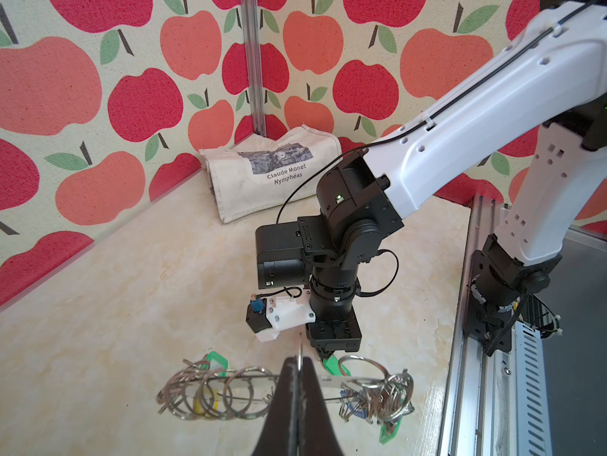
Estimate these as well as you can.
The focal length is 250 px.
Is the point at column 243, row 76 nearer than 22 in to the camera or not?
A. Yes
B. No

B

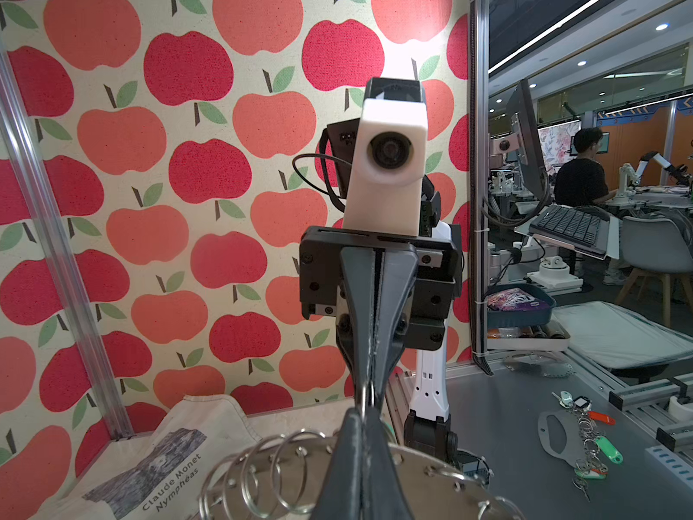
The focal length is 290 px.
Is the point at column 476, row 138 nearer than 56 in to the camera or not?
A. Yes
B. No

A

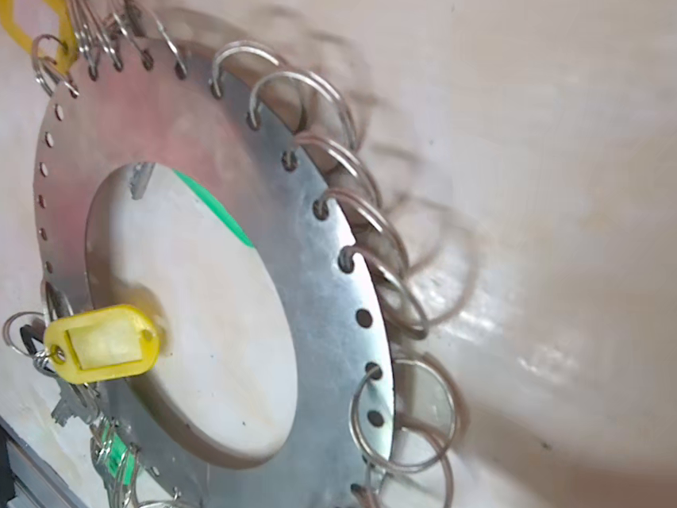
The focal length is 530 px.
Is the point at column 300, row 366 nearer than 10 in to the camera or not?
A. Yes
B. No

A

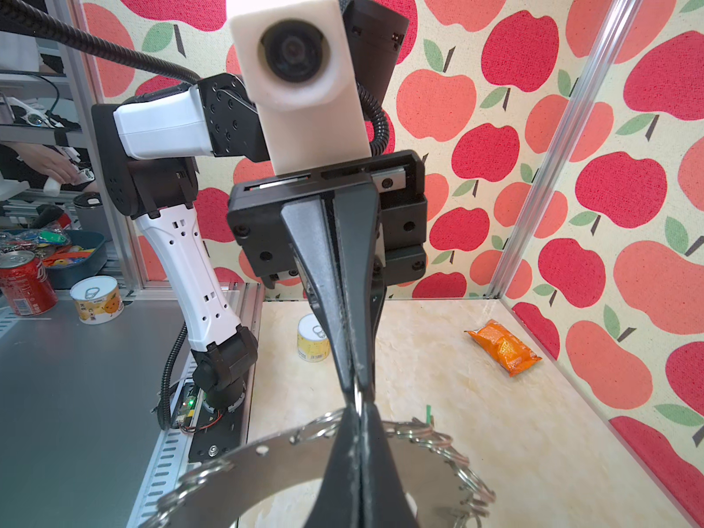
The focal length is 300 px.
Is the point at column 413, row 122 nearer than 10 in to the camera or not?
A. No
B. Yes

A

